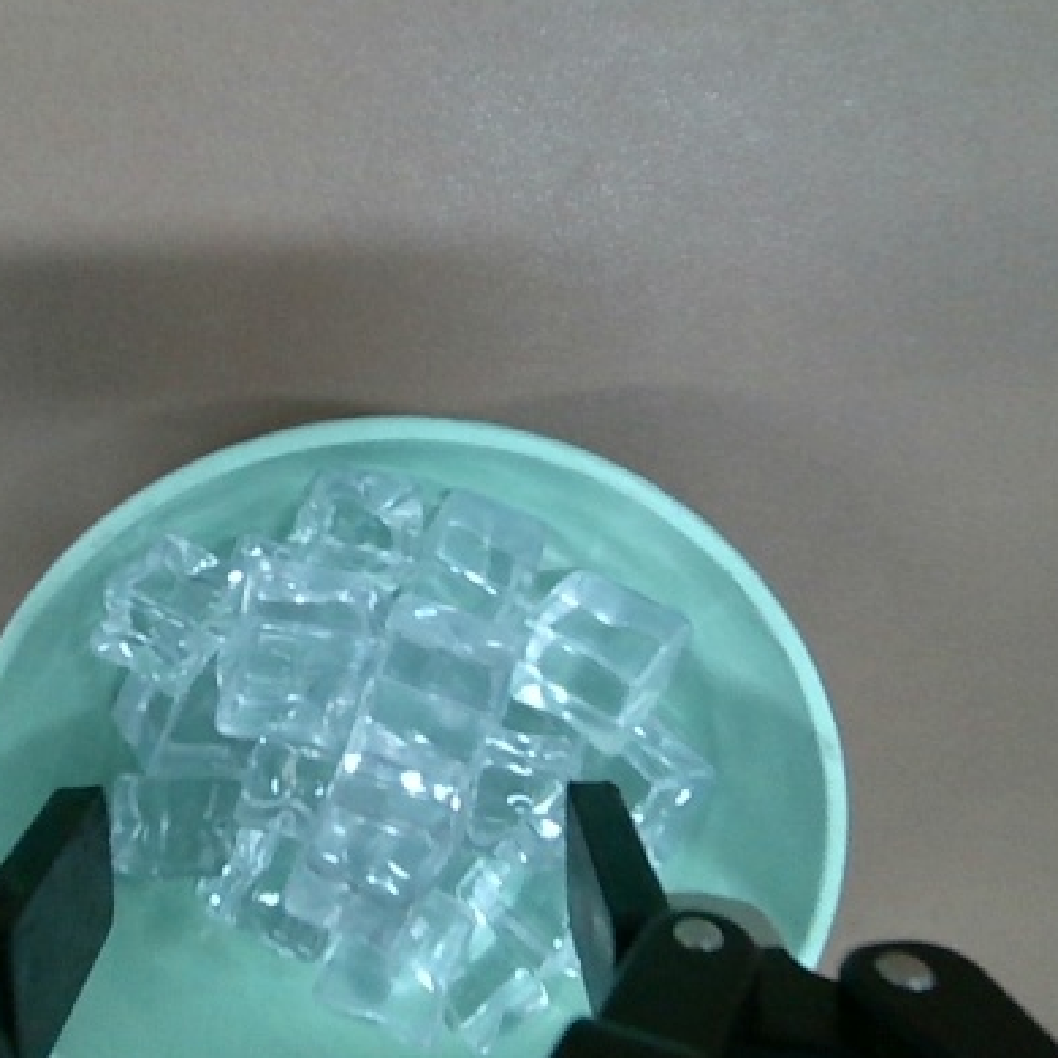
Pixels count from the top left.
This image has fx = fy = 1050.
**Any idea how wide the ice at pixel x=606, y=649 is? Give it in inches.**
1.0in

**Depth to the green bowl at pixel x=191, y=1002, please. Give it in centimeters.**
19.2cm

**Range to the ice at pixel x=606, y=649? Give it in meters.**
0.188m

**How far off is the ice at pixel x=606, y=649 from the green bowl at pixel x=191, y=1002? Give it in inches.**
3.9in

